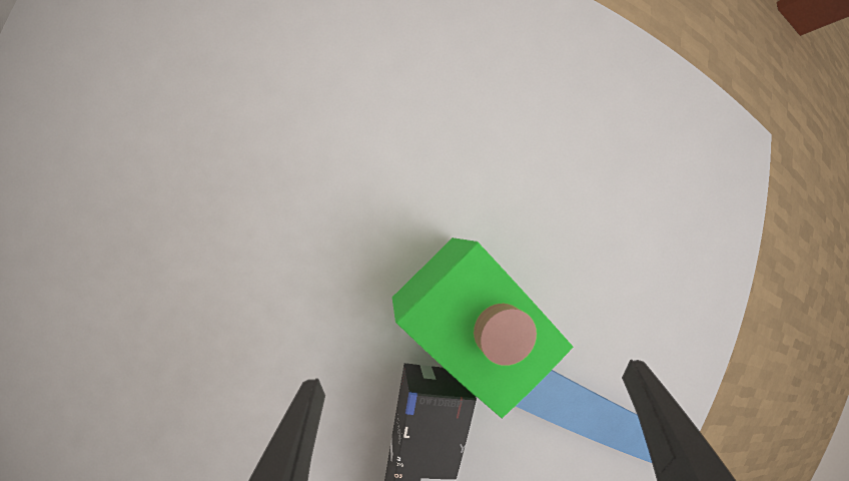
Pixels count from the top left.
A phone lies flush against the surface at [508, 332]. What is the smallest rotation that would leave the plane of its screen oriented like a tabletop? about 0°
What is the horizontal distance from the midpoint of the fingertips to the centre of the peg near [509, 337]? about 21 millimetres
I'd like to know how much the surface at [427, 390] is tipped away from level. about 88°
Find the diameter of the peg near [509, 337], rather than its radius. about 22 millimetres
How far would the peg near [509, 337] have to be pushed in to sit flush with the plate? about 11 millimetres
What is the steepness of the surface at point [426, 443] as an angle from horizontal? about 0°
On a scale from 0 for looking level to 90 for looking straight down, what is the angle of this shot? about 83°
